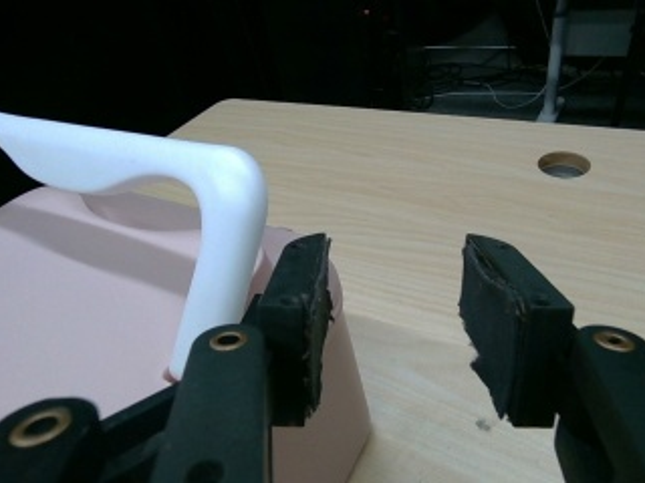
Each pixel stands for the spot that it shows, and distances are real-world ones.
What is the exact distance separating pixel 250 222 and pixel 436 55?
2.440m

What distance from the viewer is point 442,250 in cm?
37.2

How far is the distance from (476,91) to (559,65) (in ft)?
1.594

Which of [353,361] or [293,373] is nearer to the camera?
[293,373]

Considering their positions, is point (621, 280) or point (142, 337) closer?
point (142, 337)

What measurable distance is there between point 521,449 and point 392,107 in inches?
71.82

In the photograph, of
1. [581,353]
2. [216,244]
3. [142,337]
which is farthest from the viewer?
[142,337]

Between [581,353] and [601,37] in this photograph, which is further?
[601,37]

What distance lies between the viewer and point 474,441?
250mm

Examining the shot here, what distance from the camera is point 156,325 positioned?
0.553 ft

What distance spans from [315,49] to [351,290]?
5.085 feet

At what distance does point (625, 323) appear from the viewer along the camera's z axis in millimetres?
281

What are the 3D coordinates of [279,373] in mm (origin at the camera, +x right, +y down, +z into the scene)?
(-7, 22, 75)

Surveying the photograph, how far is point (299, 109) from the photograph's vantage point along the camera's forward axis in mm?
652

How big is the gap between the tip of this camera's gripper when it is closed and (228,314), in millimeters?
46

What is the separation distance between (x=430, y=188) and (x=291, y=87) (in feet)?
4.980

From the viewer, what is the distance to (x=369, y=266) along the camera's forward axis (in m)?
0.377

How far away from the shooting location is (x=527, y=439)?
0.798 feet

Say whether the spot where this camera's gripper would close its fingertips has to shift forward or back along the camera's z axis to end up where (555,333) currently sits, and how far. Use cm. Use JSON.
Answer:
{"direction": "back", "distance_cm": 4.3}

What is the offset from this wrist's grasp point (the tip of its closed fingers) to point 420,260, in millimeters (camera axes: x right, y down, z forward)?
(66, 10, 258)

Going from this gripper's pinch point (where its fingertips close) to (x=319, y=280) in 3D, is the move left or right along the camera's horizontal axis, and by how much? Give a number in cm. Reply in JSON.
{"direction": "left", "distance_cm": 1.8}

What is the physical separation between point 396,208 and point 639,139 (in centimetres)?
27.0

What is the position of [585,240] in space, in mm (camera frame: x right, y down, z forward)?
(218, -1, 345)

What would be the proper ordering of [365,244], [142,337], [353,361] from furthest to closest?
[365,244], [353,361], [142,337]

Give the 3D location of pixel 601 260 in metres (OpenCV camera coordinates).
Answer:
(0.219, 0.015, 0.325)

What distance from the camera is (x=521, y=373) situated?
0.236ft

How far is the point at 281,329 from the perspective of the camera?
7.3cm
